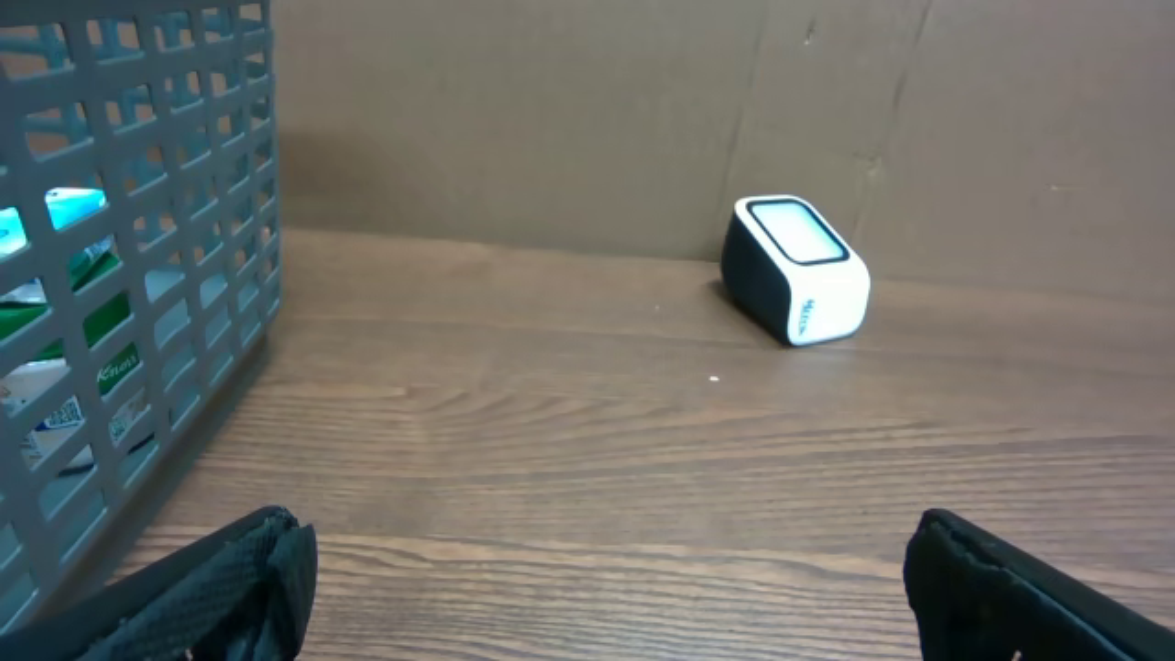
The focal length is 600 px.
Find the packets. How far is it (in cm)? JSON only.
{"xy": [114, 371], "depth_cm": 23.3}
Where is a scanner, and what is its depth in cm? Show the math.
Pixel: (795, 270)
Edge pixels: (733, 209), (848, 335)
Size in pixels = sqrt((848 - 733)^2 + (335 - 209)^2) = 171 px
Actual size: about 14.6 cm
Distance = focal length * actual size / size in pixels = 600 * 14.6 / 171 = 51.2 cm
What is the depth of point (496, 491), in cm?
32.7
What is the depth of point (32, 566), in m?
0.196
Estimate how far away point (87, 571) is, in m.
0.245
